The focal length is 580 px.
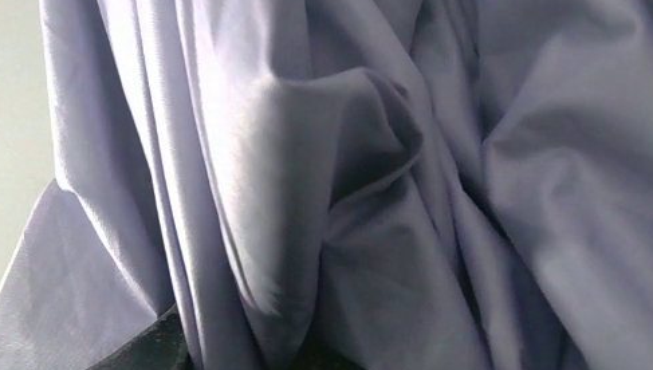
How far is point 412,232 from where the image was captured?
89 mm

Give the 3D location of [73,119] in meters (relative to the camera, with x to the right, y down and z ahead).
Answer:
(-0.048, -0.012, 0.107)

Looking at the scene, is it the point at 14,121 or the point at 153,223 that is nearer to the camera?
the point at 153,223

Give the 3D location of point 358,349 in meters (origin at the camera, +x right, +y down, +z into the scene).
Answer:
(0.005, 0.025, 0.088)

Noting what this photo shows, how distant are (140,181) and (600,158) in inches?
3.12

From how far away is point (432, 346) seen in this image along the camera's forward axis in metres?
0.087

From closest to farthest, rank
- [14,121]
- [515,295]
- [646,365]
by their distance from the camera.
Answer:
[646,365]
[515,295]
[14,121]

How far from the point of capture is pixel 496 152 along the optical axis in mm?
97

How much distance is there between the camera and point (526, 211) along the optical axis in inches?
3.50

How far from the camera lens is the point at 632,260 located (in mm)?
80

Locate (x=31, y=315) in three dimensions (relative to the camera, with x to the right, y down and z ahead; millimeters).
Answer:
(-64, 28, 120)

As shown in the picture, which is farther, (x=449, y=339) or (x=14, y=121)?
(x=14, y=121)

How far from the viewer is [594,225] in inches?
3.31

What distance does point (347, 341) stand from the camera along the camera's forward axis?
8.8cm

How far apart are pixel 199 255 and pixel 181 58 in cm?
2.8

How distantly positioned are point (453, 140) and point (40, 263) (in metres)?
0.089

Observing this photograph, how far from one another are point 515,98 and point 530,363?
0.140ft

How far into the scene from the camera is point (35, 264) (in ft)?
0.397

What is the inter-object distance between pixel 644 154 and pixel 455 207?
29 mm

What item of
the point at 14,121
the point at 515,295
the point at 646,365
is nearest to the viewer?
the point at 646,365

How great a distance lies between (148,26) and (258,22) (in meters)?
0.021

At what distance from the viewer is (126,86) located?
101 millimetres

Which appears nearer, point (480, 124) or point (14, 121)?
point (480, 124)
